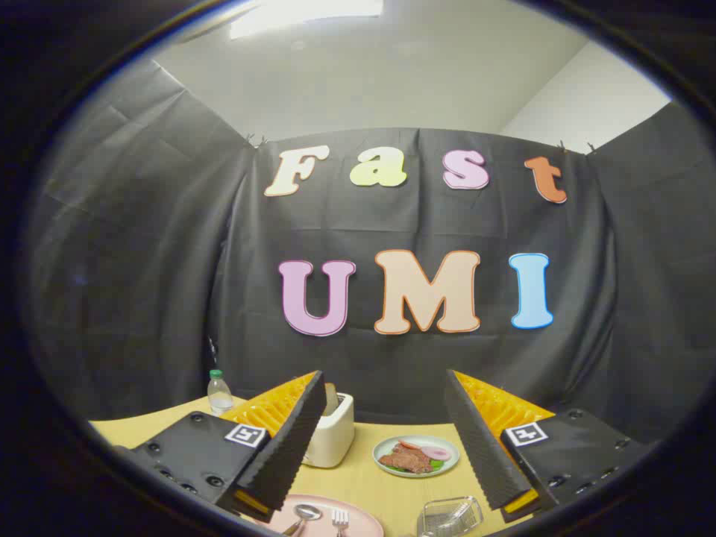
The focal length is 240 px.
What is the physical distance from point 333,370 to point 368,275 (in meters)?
0.395

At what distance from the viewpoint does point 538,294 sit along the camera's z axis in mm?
650

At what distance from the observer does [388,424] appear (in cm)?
67.2

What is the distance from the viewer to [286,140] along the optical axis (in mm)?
1147

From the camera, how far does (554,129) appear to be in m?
0.814

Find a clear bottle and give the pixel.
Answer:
(218,393)

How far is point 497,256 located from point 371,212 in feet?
1.593

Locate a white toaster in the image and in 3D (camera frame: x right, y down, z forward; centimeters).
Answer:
(333, 440), at (-6.7, 39.2, 37.1)

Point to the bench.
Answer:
[356,481]

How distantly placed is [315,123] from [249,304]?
1507 mm

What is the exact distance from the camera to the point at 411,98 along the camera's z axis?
4.540ft

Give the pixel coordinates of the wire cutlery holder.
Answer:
(450, 516)

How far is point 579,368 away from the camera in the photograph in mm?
516

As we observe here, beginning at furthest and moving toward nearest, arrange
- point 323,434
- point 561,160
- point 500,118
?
1. point 500,118
2. point 561,160
3. point 323,434

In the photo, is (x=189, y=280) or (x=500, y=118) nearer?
(x=189, y=280)

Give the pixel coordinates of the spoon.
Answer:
(304,514)

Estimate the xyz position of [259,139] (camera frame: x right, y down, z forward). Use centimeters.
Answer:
(-79.6, -113.2, 152.6)

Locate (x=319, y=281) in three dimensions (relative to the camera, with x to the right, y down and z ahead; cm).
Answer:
(-13.8, 5.2, 86.6)

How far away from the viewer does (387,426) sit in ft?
1.906

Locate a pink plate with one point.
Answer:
[364, 520]

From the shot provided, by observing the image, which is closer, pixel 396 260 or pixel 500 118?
pixel 396 260

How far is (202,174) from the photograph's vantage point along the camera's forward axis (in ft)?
3.076

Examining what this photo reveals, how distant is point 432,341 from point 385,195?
2.059ft
